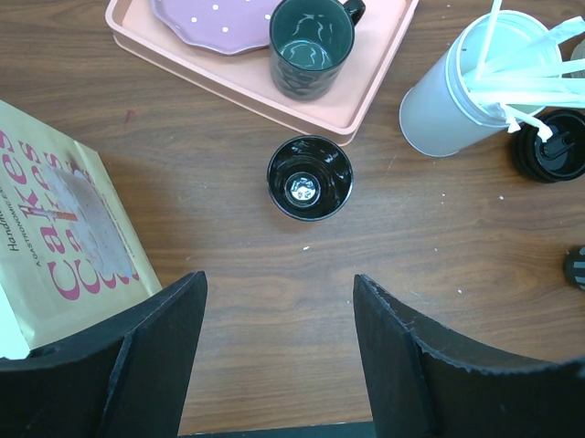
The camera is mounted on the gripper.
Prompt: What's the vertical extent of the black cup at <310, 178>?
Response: about 3.6 in

